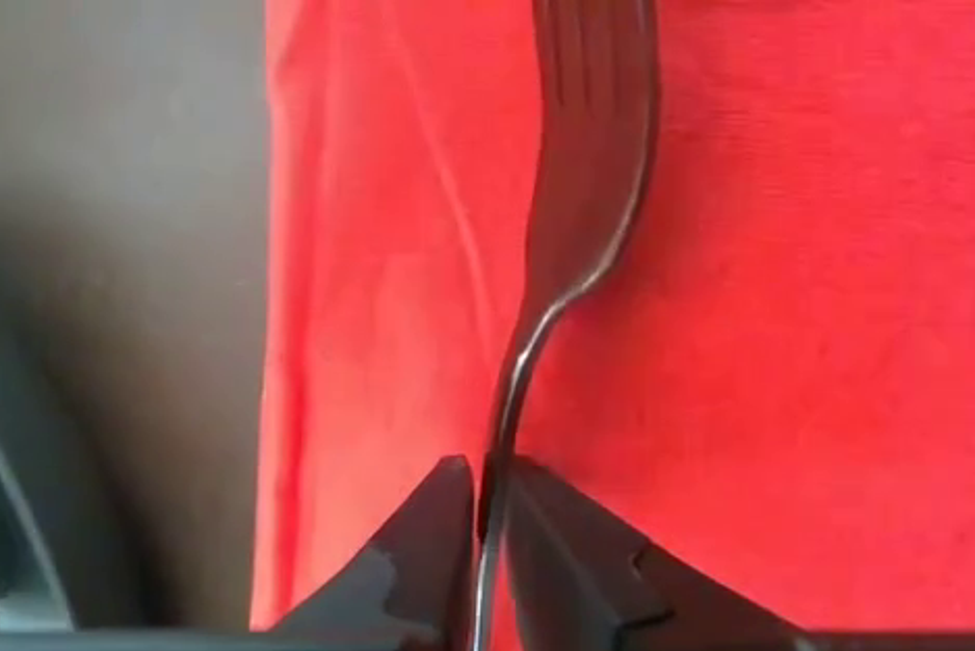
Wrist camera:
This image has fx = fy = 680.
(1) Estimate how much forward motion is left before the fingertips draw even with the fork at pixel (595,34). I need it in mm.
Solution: 7
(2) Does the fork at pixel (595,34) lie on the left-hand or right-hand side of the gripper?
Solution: right
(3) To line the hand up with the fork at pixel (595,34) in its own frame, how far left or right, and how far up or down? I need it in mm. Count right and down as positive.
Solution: [12, -67]
